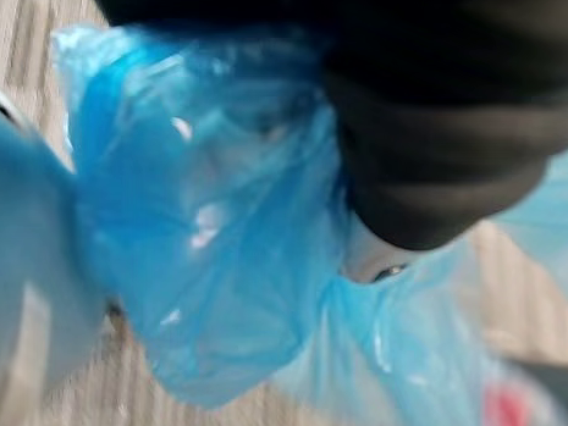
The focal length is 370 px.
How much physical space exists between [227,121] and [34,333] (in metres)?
0.149

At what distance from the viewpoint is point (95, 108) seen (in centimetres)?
8.1

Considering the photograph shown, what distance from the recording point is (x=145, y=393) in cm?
53.6

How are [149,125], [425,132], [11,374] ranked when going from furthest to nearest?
[11,374]
[149,125]
[425,132]

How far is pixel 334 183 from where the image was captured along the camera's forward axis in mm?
85

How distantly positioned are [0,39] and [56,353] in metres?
0.595

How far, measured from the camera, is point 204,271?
8.7cm

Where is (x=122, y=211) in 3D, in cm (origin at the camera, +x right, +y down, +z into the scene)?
(-3.7, 0.0, 8.6)

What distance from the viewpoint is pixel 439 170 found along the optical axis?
0.058m

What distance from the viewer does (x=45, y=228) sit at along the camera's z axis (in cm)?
16.1

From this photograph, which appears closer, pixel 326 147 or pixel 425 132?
pixel 425 132

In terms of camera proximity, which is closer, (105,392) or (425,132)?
(425,132)

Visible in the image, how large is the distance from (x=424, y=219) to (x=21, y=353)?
17.8cm

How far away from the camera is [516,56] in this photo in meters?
0.045

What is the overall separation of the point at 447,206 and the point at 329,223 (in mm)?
32

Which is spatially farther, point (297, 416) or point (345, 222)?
point (297, 416)

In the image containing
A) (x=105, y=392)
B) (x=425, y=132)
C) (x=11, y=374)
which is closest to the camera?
(x=425, y=132)

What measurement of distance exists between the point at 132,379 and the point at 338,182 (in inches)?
22.28

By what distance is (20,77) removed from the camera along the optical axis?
573mm

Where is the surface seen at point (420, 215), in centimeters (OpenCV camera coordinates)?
(2.4, 0.0, 6.6)

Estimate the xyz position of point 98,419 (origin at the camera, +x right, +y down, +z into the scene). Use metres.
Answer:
(-0.261, 0.290, 0.504)

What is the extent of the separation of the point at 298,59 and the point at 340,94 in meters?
0.015

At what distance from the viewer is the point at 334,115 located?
7.4cm
